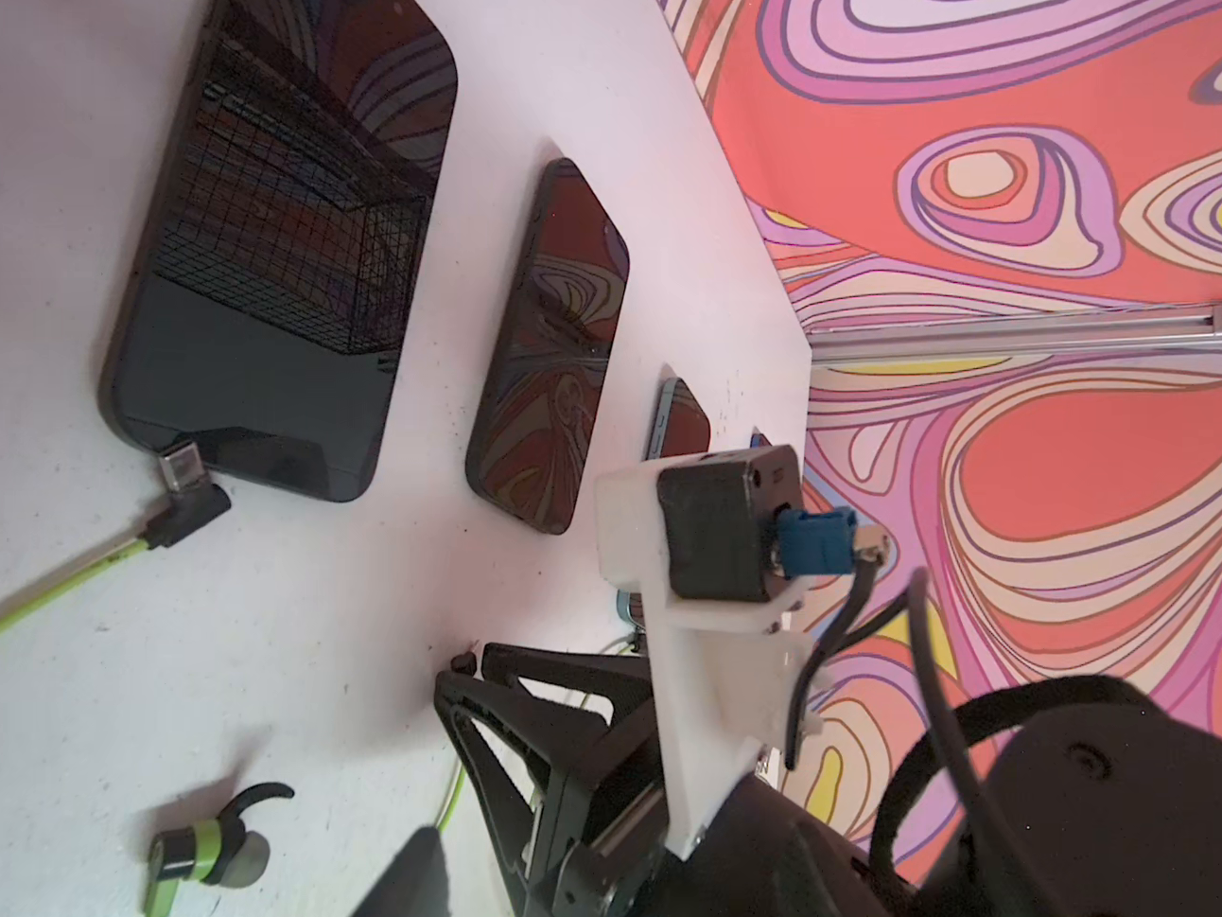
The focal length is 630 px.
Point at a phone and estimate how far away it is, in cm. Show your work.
Position in the image: (252, 364)
Edges: (161, 172), (423, 244)
Span in the image = √((423 − 161)² + (244 − 172)²) = 272 px
Physical span ≈ 7.5 cm
Distance from the camera = focal length × physical span / span in the image = 630 × 7.5 / 272 = 17.4 cm
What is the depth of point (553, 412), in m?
0.283
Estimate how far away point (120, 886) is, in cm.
14.5
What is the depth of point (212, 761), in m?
0.162
